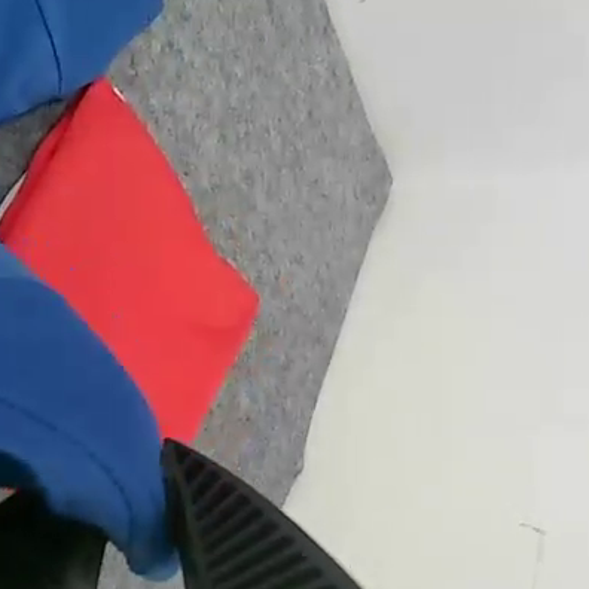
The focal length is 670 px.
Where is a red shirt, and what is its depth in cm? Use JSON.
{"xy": [115, 237], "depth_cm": 28.5}
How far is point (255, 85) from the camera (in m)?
0.442
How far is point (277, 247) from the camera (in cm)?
49.0
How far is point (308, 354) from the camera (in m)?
0.552
